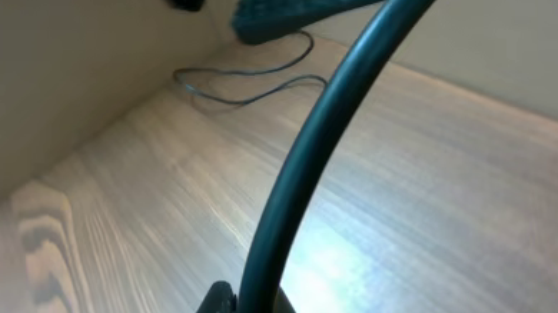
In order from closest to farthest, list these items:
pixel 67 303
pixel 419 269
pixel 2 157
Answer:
pixel 419 269 → pixel 67 303 → pixel 2 157

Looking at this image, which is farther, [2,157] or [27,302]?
[2,157]

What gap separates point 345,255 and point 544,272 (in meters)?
0.193

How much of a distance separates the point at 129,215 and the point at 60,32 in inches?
14.40

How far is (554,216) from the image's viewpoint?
488mm

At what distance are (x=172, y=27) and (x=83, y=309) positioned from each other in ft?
1.837

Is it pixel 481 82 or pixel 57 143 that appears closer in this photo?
pixel 481 82

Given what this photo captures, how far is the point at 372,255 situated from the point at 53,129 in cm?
65.6

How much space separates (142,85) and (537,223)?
2.401ft

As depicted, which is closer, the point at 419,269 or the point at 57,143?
the point at 419,269

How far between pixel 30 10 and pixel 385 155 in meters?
0.636

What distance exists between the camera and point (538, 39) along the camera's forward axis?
1.707ft

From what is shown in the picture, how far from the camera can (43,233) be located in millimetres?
751

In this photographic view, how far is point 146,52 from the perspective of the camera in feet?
2.979

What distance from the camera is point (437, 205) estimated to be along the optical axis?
0.543 m

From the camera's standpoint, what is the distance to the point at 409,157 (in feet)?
1.990

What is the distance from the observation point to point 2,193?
860 mm

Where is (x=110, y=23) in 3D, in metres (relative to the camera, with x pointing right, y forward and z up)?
(-0.318, 0.847, 0.252)

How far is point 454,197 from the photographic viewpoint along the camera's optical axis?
542 millimetres

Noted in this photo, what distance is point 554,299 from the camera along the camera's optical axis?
43.4 cm

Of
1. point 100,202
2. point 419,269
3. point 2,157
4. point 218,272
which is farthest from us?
point 2,157

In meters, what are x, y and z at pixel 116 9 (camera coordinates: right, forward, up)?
(-0.306, 0.843, 0.278)

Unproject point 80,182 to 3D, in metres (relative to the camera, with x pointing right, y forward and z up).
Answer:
(-0.360, 0.821, -0.047)
